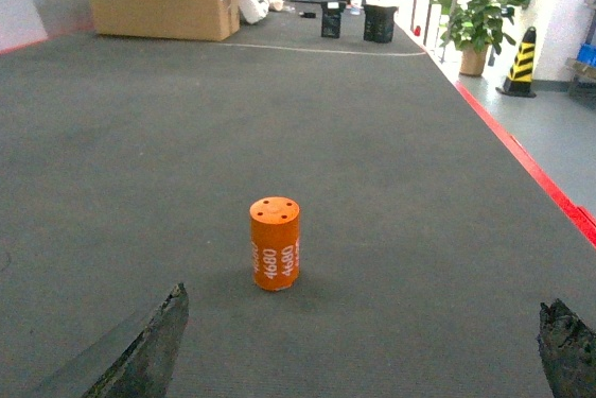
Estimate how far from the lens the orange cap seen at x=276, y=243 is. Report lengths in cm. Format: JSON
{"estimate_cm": 36.7}
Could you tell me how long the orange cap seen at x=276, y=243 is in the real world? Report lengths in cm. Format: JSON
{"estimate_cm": 8.6}
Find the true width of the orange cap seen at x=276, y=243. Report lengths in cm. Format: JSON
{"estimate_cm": 4.3}
